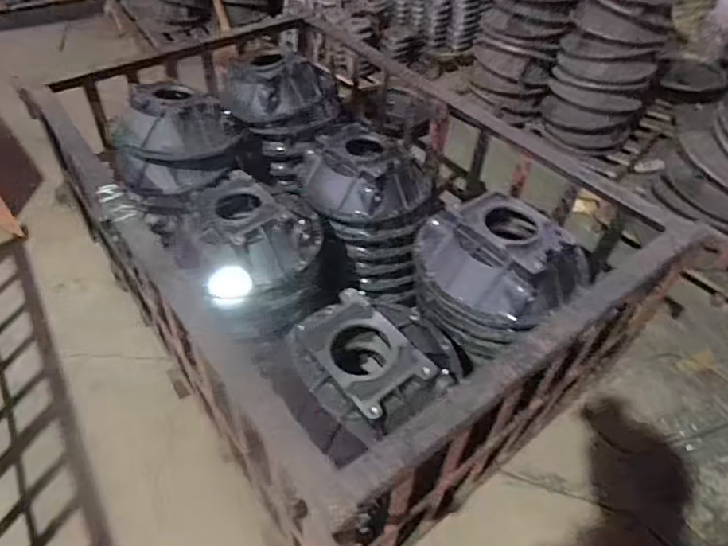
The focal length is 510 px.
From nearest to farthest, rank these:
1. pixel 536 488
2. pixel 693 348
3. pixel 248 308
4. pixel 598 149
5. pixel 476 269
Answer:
1. pixel 476 269
2. pixel 248 308
3. pixel 536 488
4. pixel 693 348
5. pixel 598 149

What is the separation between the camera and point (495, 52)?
7.424 ft

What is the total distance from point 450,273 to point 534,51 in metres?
1.507

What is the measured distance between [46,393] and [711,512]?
1.869 m

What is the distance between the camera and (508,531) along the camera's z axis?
1.287 m

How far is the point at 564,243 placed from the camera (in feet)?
3.576

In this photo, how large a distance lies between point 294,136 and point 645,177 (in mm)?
1366

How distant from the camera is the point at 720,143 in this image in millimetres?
1640

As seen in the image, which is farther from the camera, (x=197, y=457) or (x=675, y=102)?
(x=675, y=102)

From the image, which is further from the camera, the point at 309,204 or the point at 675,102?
the point at 675,102

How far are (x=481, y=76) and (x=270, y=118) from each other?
3.988ft

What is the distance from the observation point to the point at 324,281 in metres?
1.655

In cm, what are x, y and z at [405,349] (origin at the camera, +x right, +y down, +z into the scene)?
(7.6, 14.3, 95.0)

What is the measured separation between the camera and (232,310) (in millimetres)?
1203

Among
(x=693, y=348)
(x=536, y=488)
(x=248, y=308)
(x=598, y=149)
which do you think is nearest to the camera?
(x=248, y=308)

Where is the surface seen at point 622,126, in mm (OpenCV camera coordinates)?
(1075, -609, 2167)

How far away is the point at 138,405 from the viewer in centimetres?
143.8

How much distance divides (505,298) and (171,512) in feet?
3.228

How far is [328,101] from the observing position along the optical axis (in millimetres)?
1669

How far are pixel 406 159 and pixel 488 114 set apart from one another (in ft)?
4.102

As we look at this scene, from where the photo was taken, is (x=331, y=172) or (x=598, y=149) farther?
(x=598, y=149)

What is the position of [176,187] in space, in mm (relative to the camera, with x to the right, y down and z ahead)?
(-551, -251, 1462)

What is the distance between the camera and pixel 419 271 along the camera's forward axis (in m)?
1.187
